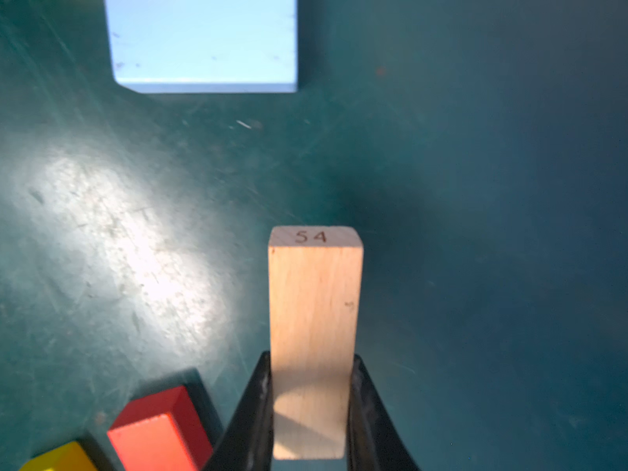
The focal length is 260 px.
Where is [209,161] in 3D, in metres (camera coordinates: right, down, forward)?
(-0.043, -0.028, 0.103)

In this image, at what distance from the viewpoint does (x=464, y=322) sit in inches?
4.96

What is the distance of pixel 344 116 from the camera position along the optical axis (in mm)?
104

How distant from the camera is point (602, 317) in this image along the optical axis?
0.428 feet

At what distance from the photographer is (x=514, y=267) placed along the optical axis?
0.123m

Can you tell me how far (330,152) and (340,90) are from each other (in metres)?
0.022

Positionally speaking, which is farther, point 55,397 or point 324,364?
point 55,397

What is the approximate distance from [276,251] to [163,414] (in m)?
0.097

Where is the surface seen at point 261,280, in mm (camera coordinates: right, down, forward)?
(-23, 18, 115)

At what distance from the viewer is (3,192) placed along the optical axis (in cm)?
9.9

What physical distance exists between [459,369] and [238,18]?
0.162 metres

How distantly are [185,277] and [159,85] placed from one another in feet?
0.231

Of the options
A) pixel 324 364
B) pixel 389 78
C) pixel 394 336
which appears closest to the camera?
pixel 324 364

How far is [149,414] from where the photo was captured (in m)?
0.112

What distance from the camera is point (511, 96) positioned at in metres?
0.108

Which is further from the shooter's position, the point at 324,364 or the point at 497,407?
the point at 497,407

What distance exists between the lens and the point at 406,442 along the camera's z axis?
0.137 meters

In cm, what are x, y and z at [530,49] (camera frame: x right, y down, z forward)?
(8.2, -6.6, 10.5)

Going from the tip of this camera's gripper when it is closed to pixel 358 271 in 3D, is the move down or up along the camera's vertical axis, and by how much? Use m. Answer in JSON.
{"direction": "up", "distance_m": 0.040}

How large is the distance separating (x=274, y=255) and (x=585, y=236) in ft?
0.452

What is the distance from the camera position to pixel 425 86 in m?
0.105

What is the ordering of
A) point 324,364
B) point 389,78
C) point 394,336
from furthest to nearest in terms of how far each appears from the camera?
point 394,336
point 389,78
point 324,364

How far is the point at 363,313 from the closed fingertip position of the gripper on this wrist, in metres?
0.039

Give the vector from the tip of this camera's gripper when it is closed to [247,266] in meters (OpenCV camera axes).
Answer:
(-0.028, -0.037, 0.018)

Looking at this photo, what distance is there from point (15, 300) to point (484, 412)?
22.3 centimetres

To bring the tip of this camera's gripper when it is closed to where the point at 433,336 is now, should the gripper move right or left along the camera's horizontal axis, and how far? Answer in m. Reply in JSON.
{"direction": "right", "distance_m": 0.056}
